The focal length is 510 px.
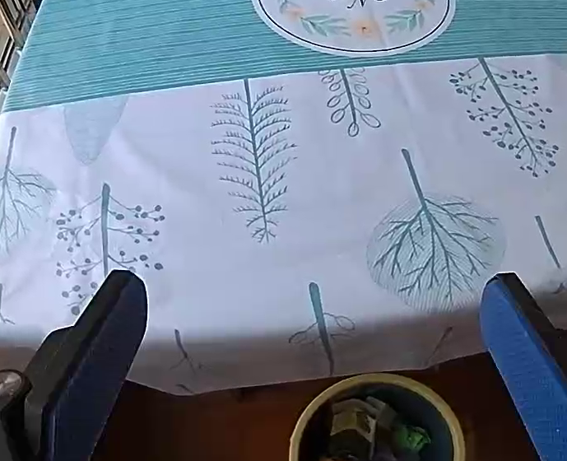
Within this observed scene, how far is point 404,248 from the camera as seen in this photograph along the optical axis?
1.102 feet

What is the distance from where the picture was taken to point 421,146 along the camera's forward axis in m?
0.372

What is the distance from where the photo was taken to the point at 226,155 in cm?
37.6

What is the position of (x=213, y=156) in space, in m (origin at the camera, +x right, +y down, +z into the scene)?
(-0.053, -0.054, 0.376)

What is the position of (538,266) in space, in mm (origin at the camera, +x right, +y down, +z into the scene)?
(176, 30, 323)

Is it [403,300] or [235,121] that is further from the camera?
[235,121]

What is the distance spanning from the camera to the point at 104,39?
444 mm

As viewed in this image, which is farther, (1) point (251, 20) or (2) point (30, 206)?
(1) point (251, 20)

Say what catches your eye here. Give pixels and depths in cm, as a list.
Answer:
- table (333,113): 39.0 cm

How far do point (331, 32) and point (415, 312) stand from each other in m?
0.263

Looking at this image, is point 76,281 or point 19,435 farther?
point 76,281

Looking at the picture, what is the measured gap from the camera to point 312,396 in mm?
919

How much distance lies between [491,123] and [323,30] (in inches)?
6.83

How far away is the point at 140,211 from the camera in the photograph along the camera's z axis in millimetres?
358

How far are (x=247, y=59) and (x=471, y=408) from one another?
76.8 cm

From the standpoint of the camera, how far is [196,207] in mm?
357

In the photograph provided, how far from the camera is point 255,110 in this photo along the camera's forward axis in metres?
0.395

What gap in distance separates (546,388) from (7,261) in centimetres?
36.2
